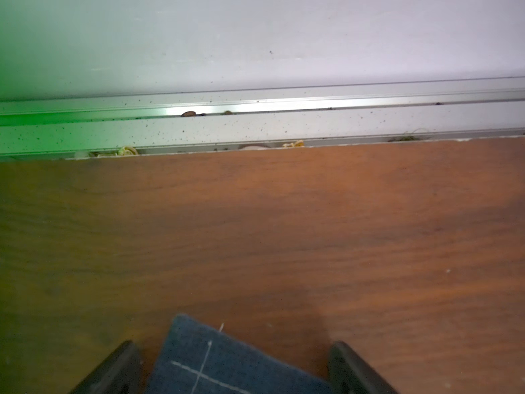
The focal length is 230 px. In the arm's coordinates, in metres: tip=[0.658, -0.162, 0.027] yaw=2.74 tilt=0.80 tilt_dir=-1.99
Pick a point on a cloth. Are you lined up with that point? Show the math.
Cloth: pixel (209, 368)
Where the gripper would land if lowered vertically: (230, 332)
Error right in the picture ≈ -0.009 m
Error up in the picture ≈ -0.012 m
Picture right, in the arm's axes = (cos(yaw), sin(yaw)) = (cos(2.74), sin(2.74)) = (-0.920, 0.391)
Picture up, in the arm's axes = (-sin(yaw), cos(yaw)) = (-0.391, -0.920)
Move = error right × picture right + error up × picture up = -0.009 × (-0.920, 0.391) + (-0.012) × (-0.391, -0.920) = (0.013, 0.008) m
Target = tip + move = (0.658, -0.162) + (0.013, 0.008) = (0.671, -0.154) m
Distance to move = √(0.013² + 0.008²) = 0.015 m
Lined up (within 0.02 m)? 0.015 < 0.02, so yes
